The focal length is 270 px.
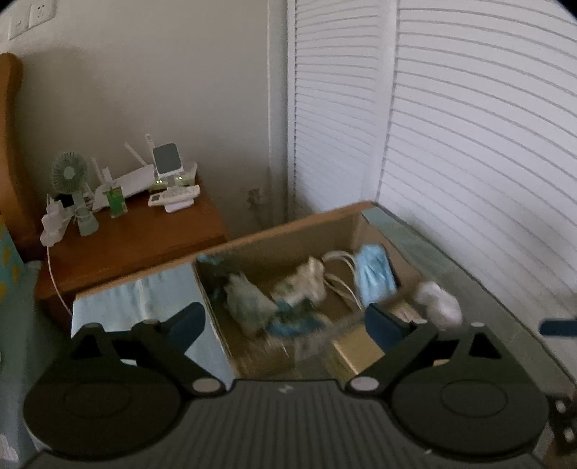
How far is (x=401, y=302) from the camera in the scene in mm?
260

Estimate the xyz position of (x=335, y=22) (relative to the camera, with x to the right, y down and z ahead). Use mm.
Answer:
(117, -526, 475)

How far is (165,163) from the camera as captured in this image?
0.584m

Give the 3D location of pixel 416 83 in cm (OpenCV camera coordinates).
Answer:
(21.5, -26.2, 34.7)

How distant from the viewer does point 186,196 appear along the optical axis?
614 mm

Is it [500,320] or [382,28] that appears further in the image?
[382,28]

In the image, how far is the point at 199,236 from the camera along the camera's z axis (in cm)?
53.0

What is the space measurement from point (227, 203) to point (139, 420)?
3.172 ft

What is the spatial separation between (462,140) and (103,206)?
0.823 m

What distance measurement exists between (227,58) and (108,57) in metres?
0.367

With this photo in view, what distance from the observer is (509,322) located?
0.902 feet

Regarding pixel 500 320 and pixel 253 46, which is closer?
pixel 500 320

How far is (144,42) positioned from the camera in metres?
0.524

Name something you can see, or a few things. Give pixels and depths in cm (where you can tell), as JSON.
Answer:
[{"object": "patterned cloth", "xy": [6, 259]}, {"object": "blue face mask", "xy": [373, 271], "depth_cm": 30.8}, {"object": "open cardboard box", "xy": [289, 231]}, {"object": "wooden nightstand", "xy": [133, 235], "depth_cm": 53.3}, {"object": "cream pouch", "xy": [299, 281], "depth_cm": 30.7}, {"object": "white crumpled cloth", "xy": [438, 303], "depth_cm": 27.1}]

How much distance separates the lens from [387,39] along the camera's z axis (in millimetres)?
345

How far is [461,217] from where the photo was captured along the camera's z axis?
360 millimetres

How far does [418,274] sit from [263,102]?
2.516 ft

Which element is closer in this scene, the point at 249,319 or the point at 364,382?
the point at 364,382
